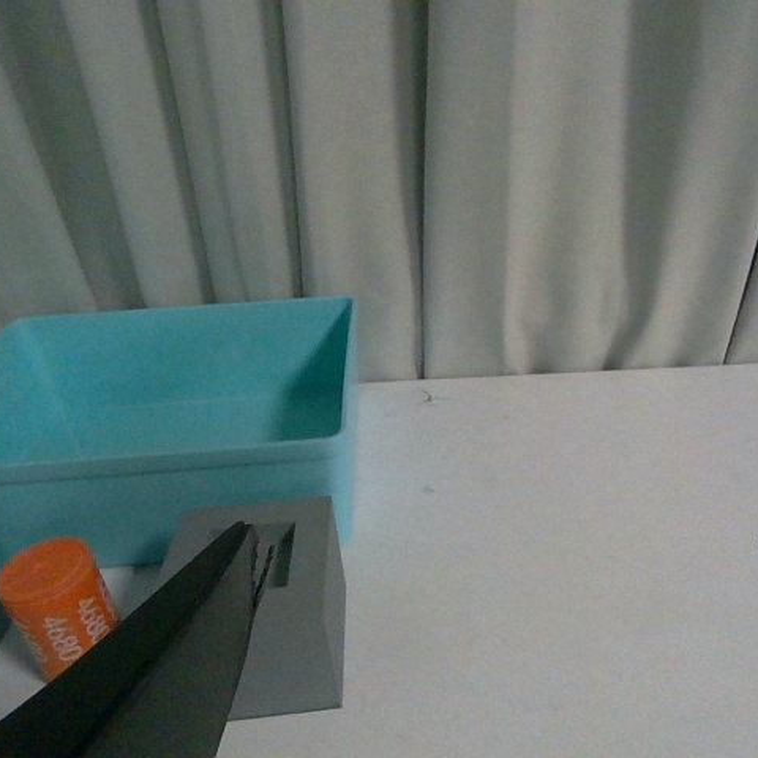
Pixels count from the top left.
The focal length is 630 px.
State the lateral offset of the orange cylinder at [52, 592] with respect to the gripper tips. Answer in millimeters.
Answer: Left 207 mm
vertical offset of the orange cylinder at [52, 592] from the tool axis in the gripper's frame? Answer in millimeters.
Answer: Down 185 mm
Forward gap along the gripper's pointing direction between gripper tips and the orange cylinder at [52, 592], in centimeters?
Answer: 15.0 cm
